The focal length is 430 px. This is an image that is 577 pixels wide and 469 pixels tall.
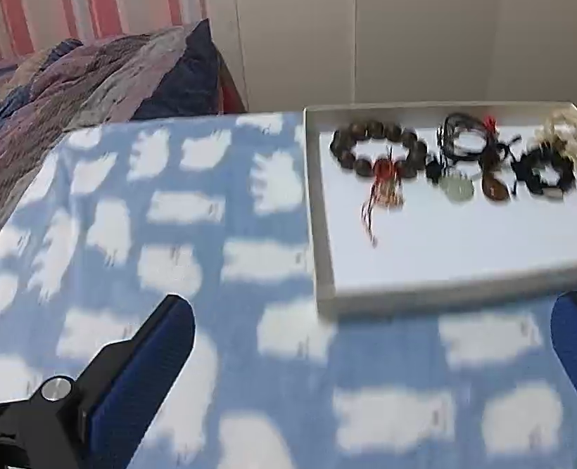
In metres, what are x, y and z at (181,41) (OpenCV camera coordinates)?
(-0.361, -0.594, 1.256)

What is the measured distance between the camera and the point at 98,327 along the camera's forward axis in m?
0.317

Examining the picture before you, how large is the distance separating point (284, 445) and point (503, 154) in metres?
0.356

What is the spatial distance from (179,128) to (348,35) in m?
0.757

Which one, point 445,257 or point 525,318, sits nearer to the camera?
point 525,318

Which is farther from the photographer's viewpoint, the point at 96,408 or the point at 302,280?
the point at 302,280

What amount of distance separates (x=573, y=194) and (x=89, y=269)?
46.7cm

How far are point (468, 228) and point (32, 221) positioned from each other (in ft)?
1.425

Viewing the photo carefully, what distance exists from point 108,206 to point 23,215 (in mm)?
112

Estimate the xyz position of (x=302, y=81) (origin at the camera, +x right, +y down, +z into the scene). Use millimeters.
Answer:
(31, -428, 1174)

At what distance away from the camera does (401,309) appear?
11.87 inches

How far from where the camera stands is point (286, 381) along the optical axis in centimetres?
28.1

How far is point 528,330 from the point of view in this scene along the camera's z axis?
28.1 centimetres

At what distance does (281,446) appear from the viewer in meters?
0.249

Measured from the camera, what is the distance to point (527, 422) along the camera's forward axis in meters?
0.234

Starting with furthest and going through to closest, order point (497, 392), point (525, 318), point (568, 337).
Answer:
point (525, 318)
point (497, 392)
point (568, 337)

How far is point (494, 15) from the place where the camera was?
3.187 ft

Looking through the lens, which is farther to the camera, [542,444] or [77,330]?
[77,330]

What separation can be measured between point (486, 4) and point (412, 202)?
91.1 cm

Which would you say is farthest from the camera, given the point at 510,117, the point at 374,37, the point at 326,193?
the point at 374,37

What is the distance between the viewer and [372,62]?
3.660ft

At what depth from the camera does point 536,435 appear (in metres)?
0.226

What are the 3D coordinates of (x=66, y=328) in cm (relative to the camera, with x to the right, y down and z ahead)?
(-18.3, 8.0, 31.7)
